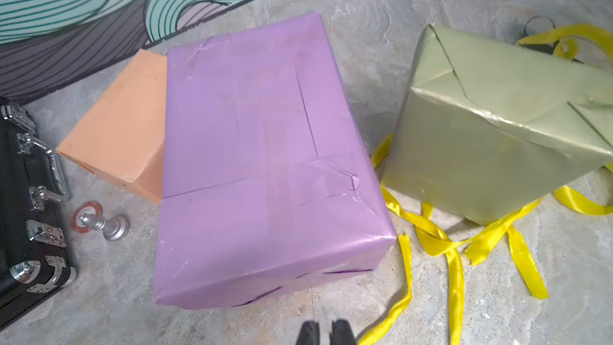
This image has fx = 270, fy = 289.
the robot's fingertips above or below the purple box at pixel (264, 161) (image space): below
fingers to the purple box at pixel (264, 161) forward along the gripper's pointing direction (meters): 0.139
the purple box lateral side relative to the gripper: left
